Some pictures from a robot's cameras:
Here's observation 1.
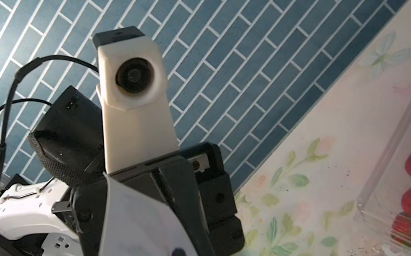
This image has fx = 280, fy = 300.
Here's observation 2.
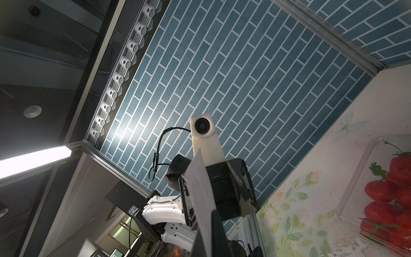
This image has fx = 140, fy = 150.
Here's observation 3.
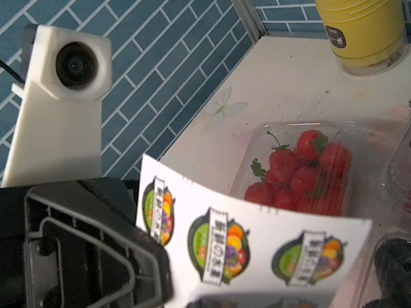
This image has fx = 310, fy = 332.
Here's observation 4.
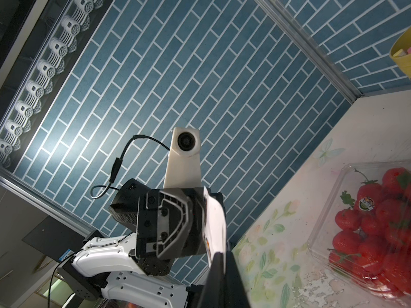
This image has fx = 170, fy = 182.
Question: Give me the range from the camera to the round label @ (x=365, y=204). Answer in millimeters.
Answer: 281

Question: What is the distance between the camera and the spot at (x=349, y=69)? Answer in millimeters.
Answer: 550

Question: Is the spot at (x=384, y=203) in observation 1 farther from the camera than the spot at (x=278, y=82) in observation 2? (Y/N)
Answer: N

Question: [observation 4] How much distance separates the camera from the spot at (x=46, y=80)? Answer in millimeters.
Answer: 644

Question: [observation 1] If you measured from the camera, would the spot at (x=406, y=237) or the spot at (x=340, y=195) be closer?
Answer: spot at (x=406, y=237)

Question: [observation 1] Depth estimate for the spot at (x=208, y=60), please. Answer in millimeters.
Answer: 667

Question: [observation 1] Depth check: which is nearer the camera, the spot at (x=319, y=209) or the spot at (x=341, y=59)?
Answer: spot at (x=319, y=209)

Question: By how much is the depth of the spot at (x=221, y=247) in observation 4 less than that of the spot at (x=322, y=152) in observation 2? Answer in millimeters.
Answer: 444

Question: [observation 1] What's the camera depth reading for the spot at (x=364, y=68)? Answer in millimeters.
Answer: 625

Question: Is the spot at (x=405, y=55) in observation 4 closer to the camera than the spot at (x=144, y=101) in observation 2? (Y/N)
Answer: Y

